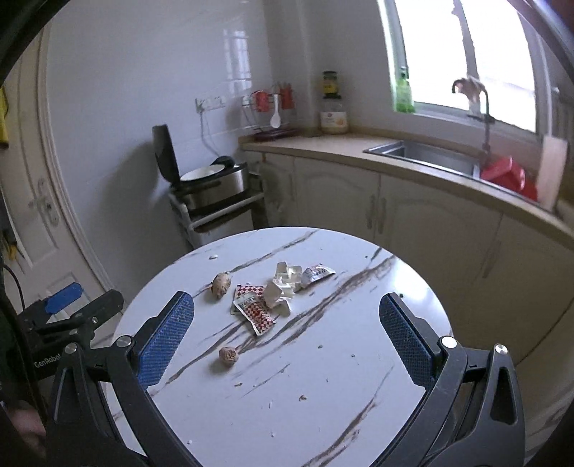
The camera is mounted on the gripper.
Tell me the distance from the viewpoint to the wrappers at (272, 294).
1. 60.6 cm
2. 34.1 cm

2. 34.1 cm

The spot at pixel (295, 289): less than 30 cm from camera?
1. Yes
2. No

2. No

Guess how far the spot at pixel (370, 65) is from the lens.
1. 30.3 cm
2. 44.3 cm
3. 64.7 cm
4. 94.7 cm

4. 94.7 cm

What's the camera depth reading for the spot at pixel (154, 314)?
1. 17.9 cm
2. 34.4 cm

2. 34.4 cm

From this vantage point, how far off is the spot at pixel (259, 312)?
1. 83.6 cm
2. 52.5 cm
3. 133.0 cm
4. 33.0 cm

4. 33.0 cm

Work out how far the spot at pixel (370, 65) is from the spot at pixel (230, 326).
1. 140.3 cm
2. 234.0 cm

1. 140.3 cm

